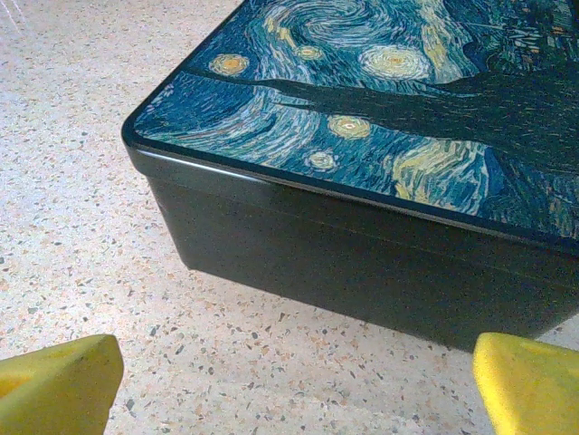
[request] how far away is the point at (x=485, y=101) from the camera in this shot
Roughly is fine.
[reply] 5 in
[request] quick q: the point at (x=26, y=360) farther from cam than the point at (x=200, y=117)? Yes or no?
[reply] no
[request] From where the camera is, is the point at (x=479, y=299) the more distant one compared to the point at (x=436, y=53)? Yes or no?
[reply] no
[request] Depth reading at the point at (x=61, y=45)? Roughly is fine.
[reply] 13 in
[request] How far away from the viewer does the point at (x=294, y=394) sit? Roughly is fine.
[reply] 6 in
